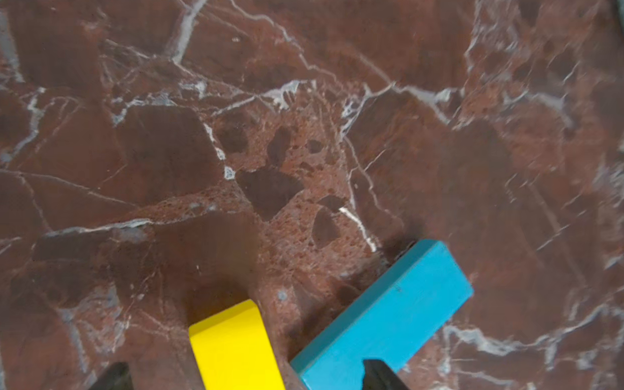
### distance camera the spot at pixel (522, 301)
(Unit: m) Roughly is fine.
0.21 m

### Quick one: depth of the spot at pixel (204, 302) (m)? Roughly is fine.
0.14 m

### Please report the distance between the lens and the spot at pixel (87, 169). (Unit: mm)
129 mm

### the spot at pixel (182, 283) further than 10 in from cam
nope

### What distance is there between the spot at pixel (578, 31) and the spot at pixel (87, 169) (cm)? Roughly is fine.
30 cm

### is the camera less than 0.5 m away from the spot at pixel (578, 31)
yep

